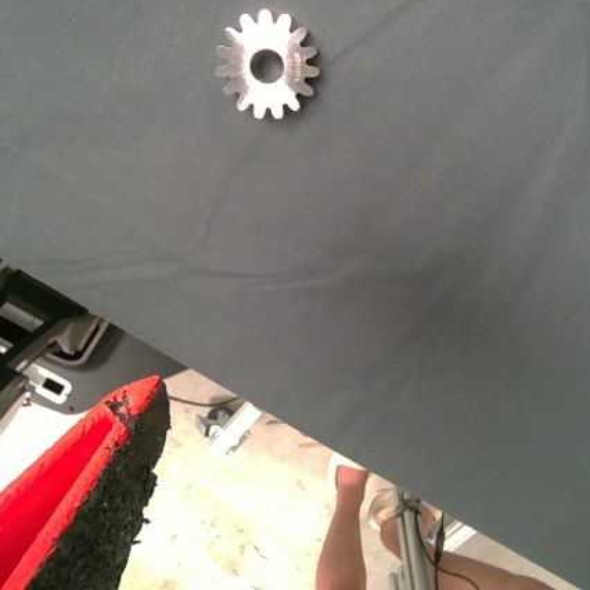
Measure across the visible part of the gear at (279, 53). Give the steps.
Physical size ≈ 4.8 cm
Edges: (236, 92), (305, 30)
Apparent size = √((305 − 236)² + (92 − 30)²) = 93 px
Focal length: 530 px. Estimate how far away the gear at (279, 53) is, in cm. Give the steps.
Depth = focal length × physical size / apparent size = 530 × 4.8 / 93 = 27.4 cm
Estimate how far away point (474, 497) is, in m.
0.400
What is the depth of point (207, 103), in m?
0.285
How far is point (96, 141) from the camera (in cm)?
29.4
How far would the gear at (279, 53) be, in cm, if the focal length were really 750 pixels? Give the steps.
Depth = focal length × physical size / apparent size = 750 × 4.8 / 93 = 38.7 cm
